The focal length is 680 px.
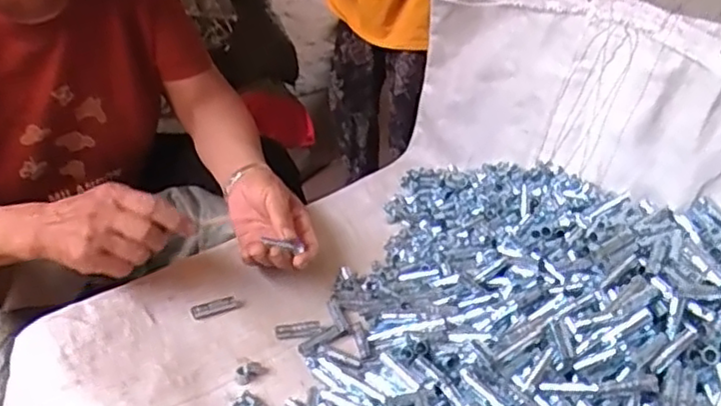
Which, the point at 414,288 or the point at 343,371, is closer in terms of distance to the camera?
the point at 343,371

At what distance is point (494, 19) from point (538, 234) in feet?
0.754

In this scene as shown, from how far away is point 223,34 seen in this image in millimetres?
1586

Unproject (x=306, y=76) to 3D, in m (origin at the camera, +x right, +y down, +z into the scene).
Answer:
(-0.197, -0.457, 2.444)

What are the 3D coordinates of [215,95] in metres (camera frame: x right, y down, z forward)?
(-0.184, -0.136, 0.855)

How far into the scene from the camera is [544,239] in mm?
646

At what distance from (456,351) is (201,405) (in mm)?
214

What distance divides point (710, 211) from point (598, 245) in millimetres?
113

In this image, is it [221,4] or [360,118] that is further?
[360,118]

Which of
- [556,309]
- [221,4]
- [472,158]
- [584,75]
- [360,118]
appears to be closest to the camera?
[556,309]

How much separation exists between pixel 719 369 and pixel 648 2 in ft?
1.023

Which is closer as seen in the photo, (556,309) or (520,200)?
(556,309)

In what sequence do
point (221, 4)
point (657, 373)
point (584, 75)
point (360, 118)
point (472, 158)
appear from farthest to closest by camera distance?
point (360, 118), point (221, 4), point (472, 158), point (584, 75), point (657, 373)

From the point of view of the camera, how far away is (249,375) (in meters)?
0.576

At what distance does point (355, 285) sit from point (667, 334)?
287 millimetres

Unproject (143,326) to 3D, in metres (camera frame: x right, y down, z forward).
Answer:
(-0.192, 0.109, 0.598)

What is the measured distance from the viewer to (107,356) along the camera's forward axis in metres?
0.563

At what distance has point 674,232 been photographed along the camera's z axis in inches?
22.92

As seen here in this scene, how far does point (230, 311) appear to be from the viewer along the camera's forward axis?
631 mm

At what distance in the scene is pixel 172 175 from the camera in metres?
0.863

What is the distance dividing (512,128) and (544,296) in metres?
0.223

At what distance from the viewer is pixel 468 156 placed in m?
0.803

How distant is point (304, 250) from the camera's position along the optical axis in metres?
0.644
